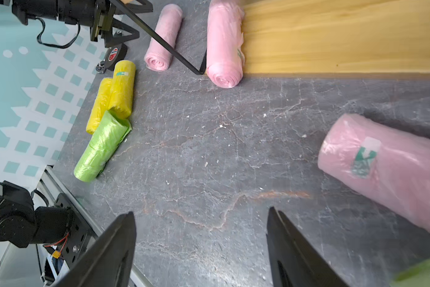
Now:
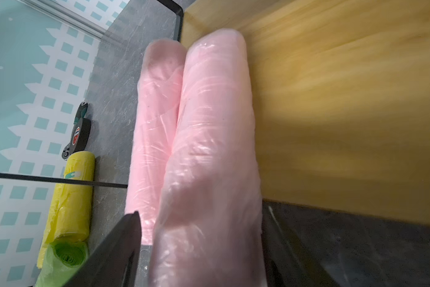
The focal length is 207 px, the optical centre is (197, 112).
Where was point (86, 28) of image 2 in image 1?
out of view
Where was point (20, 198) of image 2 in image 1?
[52, 95]
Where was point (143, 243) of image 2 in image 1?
[217, 71]
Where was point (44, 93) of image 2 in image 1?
hidden
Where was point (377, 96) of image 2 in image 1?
[328, 25]
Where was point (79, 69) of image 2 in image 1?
hidden
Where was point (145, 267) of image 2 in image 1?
[188, 117]
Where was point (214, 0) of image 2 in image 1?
out of view
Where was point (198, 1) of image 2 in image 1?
out of view
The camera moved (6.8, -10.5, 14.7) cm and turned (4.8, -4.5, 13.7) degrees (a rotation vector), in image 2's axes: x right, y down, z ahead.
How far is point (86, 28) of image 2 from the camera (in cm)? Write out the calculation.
Match in image 1: out of view, so can't triangulate
Estimated depth ≈ 71.0 cm
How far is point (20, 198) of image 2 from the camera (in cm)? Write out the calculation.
Match in image 1: (52, 95)
Lens distortion: small, but non-square pixels can throw off triangulation
Estimated depth ≈ 55.4 cm
